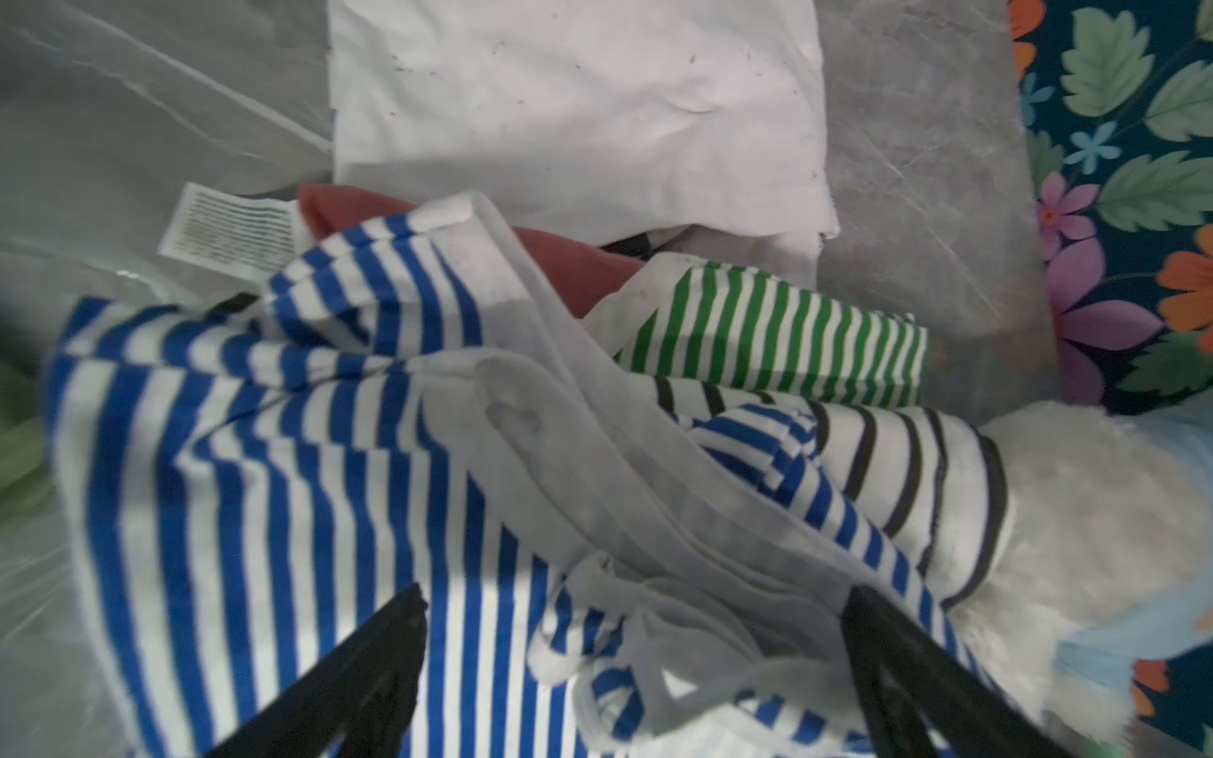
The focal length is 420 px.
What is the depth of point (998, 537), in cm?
14.7
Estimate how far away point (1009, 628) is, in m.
0.197
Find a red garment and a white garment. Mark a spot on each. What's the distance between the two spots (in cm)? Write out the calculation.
Red garment: pixel (587, 272), depth ≈ 16.2 cm
White garment: pixel (629, 117), depth ≈ 20.3 cm
Gap across the image ≈ 8.0 cm
Depth gap = 20.3 − 16.2 = 4.1 cm
Total distance = √(gap across the image² + depth gap²) = √(8.0² + 4.1²) = 9.0 cm
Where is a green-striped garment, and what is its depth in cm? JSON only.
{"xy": [739, 330], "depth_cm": 15.3}
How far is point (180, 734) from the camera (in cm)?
10.7
